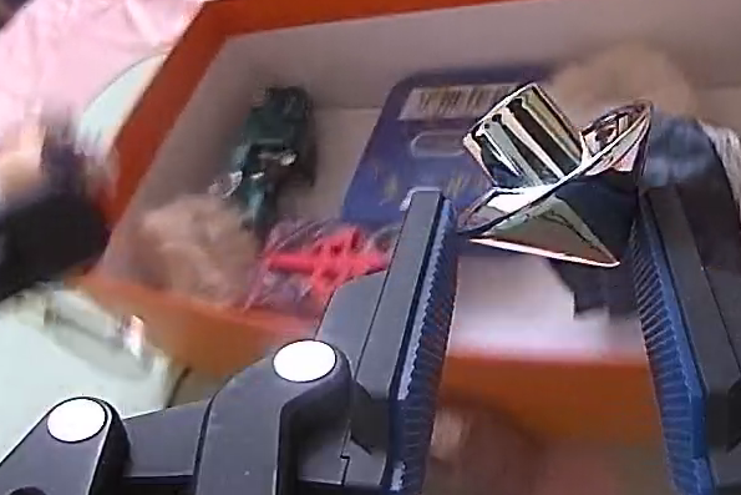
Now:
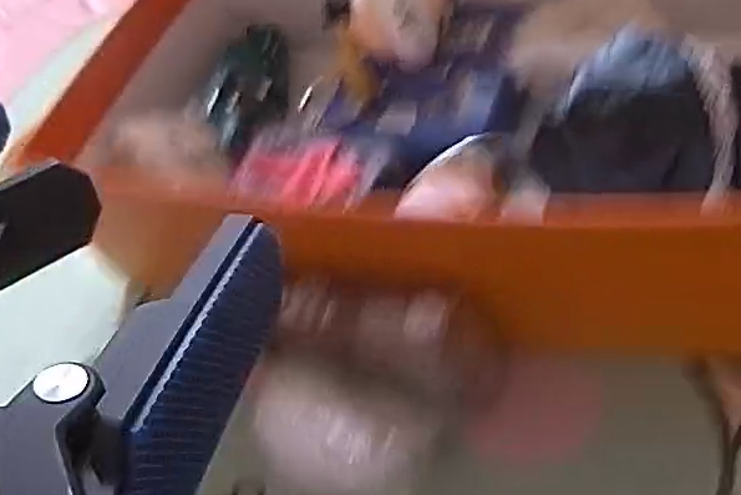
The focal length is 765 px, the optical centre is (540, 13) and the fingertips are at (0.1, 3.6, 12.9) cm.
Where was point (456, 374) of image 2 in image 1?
[479, 478]
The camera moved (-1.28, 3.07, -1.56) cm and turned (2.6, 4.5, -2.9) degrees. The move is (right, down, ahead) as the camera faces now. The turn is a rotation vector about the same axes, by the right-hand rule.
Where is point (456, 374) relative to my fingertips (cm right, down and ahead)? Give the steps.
In image 1: (479, 478)
Lens distortion: too large to triangulate
Depth by eye ≈ 15.8 cm
Right of the camera ≈ -1.9 cm
Down from the camera ≈ 8.1 cm
From the fingertips = (right, down, depth) − fingertips = (-1.9, 8.1, 15.8) − (0.1, 3.6, 12.9) = (-2.0, 4.5, 2.9) cm
Between the fingers? no
